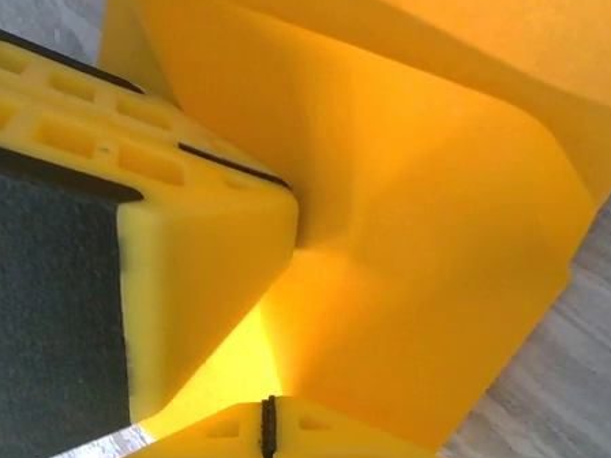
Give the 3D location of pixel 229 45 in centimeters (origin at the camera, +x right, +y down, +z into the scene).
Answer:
(-1.4, -3.3, 9.5)

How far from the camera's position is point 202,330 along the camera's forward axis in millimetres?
77

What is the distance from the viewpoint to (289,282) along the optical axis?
10.0 cm

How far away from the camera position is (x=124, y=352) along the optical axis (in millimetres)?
68

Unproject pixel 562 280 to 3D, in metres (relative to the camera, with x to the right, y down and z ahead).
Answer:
(0.036, 0.007, 0.078)

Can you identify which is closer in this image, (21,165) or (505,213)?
(21,165)

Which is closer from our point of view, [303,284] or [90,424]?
[90,424]

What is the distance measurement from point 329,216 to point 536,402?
44 mm

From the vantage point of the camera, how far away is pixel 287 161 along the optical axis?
9.5 centimetres

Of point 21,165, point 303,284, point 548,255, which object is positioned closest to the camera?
point 21,165

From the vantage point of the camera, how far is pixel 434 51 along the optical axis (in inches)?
3.08

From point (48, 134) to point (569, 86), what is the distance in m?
0.07

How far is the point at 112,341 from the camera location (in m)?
0.07

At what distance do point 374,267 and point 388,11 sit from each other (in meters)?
0.04

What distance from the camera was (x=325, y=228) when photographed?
93 mm

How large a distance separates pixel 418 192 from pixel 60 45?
3.59 inches

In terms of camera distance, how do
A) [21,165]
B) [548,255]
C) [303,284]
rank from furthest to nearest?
[303,284] → [548,255] → [21,165]

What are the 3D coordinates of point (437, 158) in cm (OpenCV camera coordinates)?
(1.9, -1.0, 8.1)

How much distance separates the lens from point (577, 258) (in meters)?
0.08

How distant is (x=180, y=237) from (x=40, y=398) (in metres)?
0.03

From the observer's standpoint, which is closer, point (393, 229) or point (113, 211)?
point (113, 211)

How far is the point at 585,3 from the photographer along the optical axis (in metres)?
0.07

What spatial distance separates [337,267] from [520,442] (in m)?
0.04
